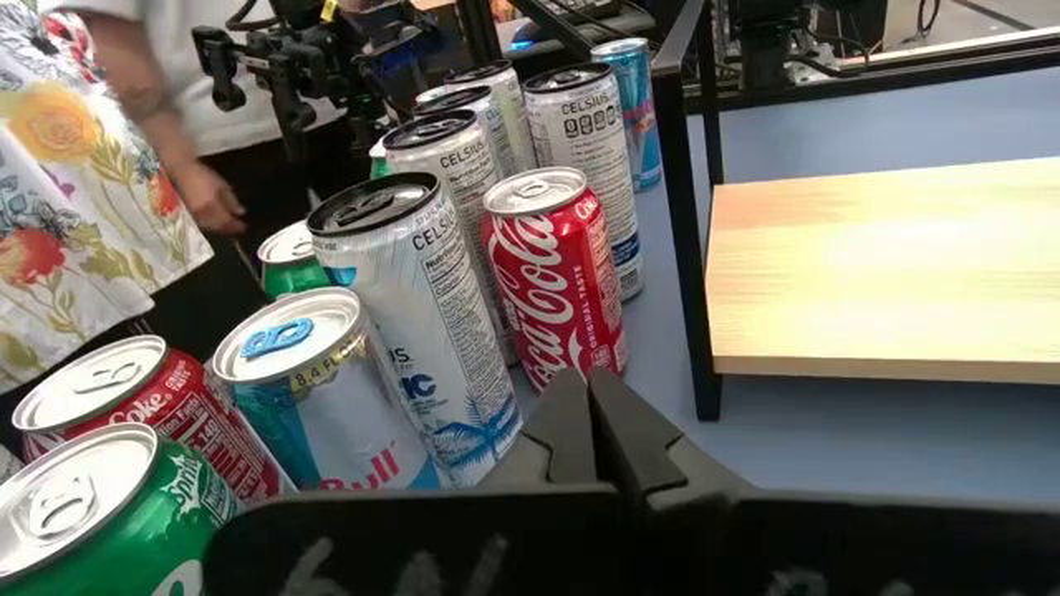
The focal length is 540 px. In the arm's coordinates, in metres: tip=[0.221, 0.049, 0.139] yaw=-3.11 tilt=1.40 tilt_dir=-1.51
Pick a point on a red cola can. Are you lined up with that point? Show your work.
Red cola can: at (555, 272)
Where the gripper would land, going straight down: below the image
Gap right in the image ≈ -0.012 m
Gap up in the image ≈ 0.150 m
Image right, in the arm's axes = (cos(yaw), sin(yaw)) = (cos(-3.11), sin(-3.11)) = (-1.000, -0.032)
Image up, in the arm's axes = (-sin(yaw), cos(yaw)) = (0.032, -1.000)
Move = gap right · image right + gap up · image up = -0.012 · (-1.000, -0.032) + 0.150 · (0.032, -1.000) = (0.017, -0.150) m
New position = tip + move = (0.221, 0.049) + (0.017, -0.150) = (0.238, -0.101) m
Length of the move = √(0.017² + (-0.150)²) = 0.151 m
Lined up (within 0.02 m)? 0.151 ≥ 0.02, so no
